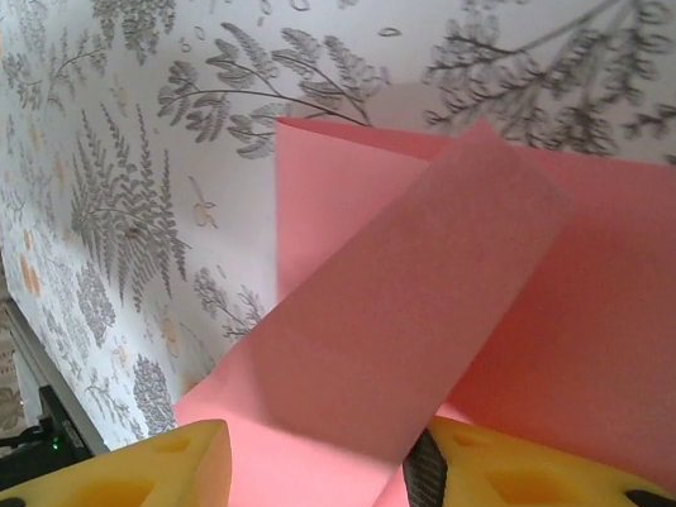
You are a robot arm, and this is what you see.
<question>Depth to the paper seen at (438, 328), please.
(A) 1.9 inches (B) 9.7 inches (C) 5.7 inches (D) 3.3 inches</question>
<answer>D</answer>
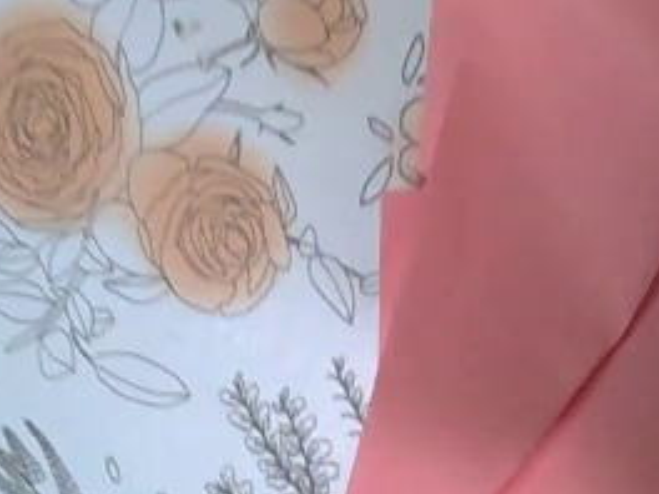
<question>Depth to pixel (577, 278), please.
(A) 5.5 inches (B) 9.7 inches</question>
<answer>A</answer>
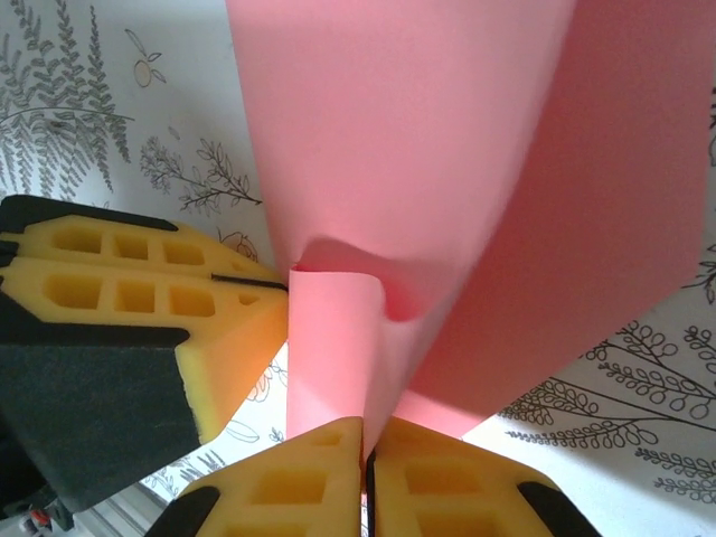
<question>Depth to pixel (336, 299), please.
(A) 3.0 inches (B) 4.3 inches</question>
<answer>B</answer>
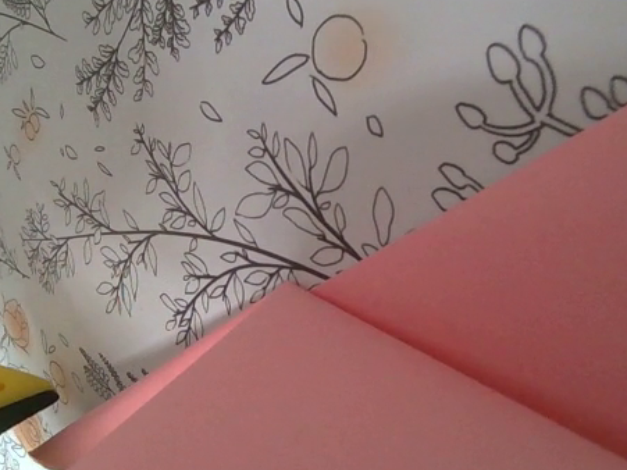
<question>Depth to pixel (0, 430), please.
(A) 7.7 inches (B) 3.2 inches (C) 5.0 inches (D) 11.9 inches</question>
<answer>C</answer>
